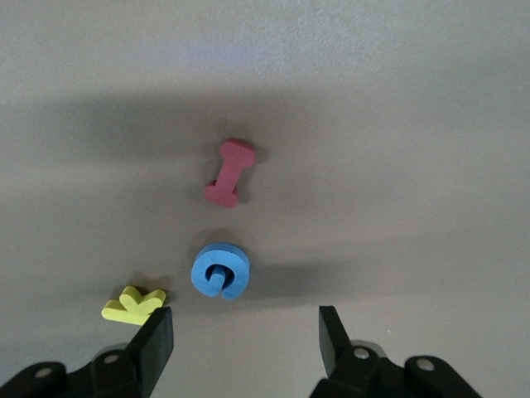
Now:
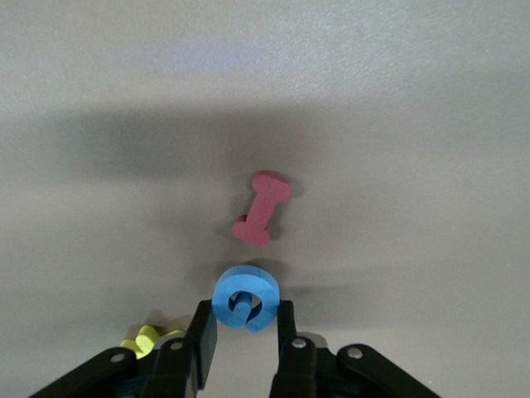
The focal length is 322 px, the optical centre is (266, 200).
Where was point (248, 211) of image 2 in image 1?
[217, 177]
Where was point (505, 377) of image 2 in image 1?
[456, 325]
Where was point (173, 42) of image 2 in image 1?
[140, 17]
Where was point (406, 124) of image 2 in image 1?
[359, 93]
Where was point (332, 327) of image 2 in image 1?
[300, 284]
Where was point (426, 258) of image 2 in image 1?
[383, 217]
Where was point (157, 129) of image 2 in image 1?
[130, 101]
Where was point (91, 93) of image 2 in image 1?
[65, 67]
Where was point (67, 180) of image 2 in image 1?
[48, 150]
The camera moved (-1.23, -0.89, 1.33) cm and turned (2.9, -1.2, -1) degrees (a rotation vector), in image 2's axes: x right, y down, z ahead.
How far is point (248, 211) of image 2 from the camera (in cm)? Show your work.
In image 1: (217, 177)
Lens distortion: small
With the camera's turn undone = (217, 177) rotated by (-2.9, 1.2, 1) degrees = (224, 193)
Disparity in x = 224 - 248 = -24 px
Pixels from centre = 224 - 266 = -42 px
Depth = (focal length · move right - pixels from centre · move ahead) / disparity = (322 · (-1.23) - (-42) · 1.33) / (-24) = (-396.06 - (-55.86)) / (-24) = -340.2 / (-24) = 14.2 cm
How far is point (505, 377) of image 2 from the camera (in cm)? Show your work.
In image 1: (456, 325)
Lens distortion: small
With the camera's turn undone = (456, 325) rotated by (-2.9, 1.2, 1) degrees = (467, 349)
Disparity in x = 467 - 505 = -38 px
Pixels from centre = 467 - 266 = 201 px
Depth = (focal length · move right - pixels from centre · move ahead) / disparity = (322 · (-1.23) - 201 · 1.33) / (-38) = (-396.06 - 267.33) / (-38) = -663.39 / (-38) = 17.5 cm
